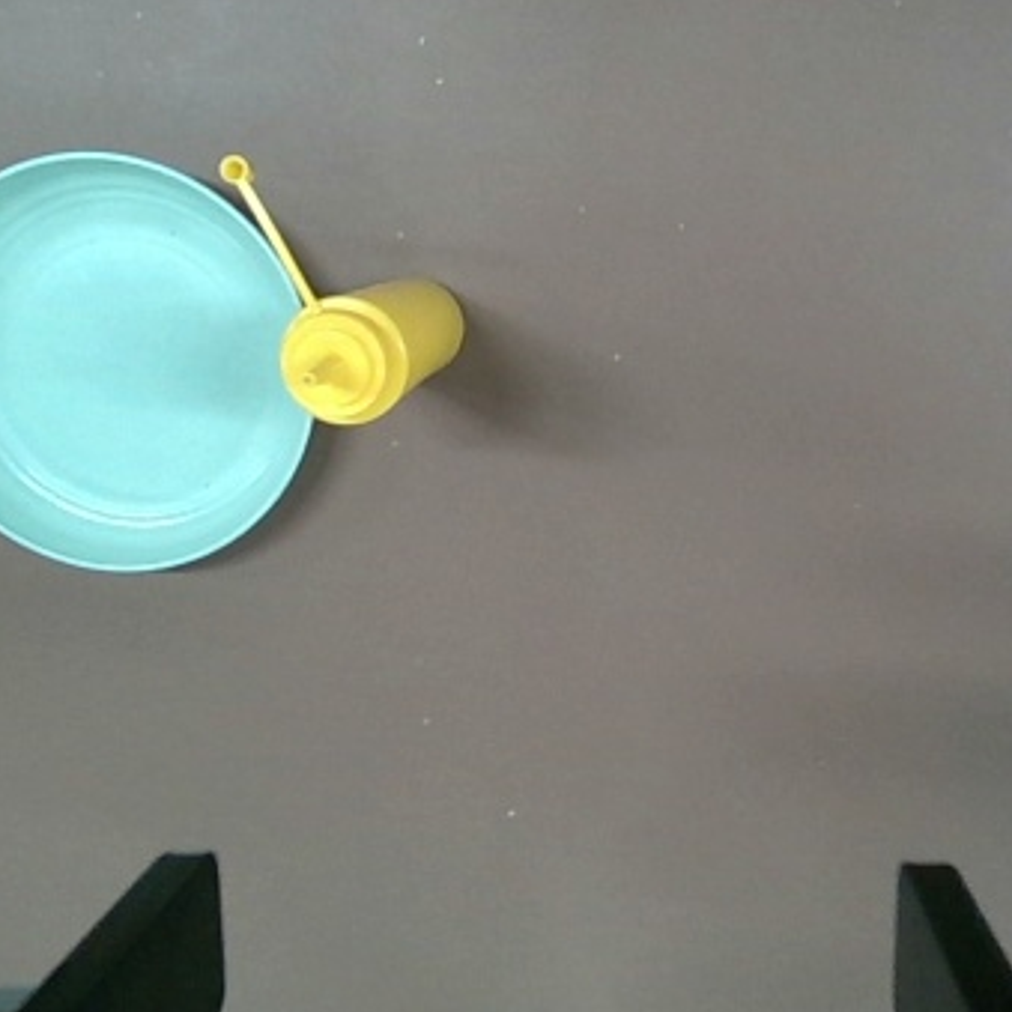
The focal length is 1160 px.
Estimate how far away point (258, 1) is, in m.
0.531
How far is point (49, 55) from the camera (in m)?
0.537
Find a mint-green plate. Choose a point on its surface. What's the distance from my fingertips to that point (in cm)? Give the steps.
Where the fingertips would meet: pixel (570, 888), depth ≈ 16.4 cm
Mint-green plate: pixel (91, 320), depth ≈ 55.6 cm
Forward = object depth − fingertip depth = 55.6 − 16.4 = 39.2 cm
Right of the fingertips ≈ -25.8 cm
Down from the fingertips ≈ -13.1 cm
Total distance = √(forward² + right² + down²) = √(39.2² + (-25.8)² + (-13.1)²) = 48.7 cm
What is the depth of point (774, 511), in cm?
57.7
